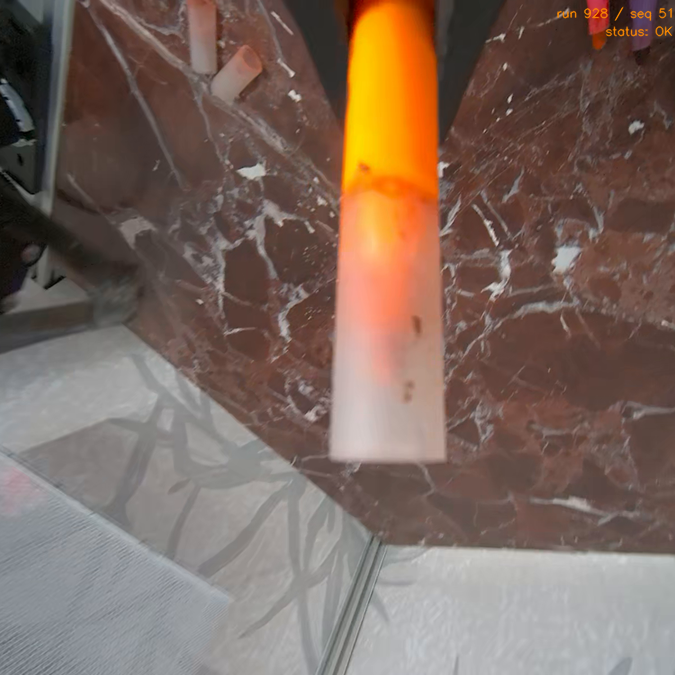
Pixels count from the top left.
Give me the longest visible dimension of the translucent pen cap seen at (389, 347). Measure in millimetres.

33mm

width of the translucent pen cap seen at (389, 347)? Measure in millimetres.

15mm

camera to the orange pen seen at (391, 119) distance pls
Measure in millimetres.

55mm

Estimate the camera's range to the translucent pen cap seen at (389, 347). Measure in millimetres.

49mm

